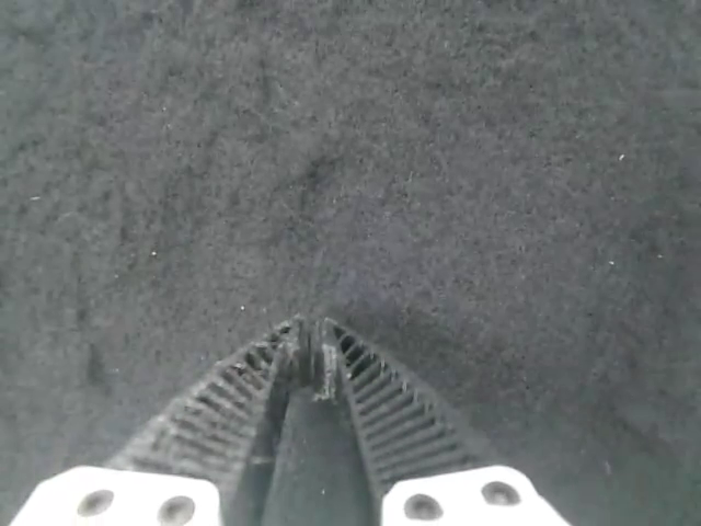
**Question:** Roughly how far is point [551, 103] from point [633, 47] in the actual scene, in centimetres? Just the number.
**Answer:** 3

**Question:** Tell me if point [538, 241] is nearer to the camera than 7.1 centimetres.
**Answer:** No

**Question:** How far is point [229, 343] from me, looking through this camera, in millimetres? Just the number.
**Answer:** 155

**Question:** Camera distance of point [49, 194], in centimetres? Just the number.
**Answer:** 16

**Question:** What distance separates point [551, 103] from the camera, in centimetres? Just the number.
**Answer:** 16

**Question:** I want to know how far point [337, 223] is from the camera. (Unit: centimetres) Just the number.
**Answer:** 16

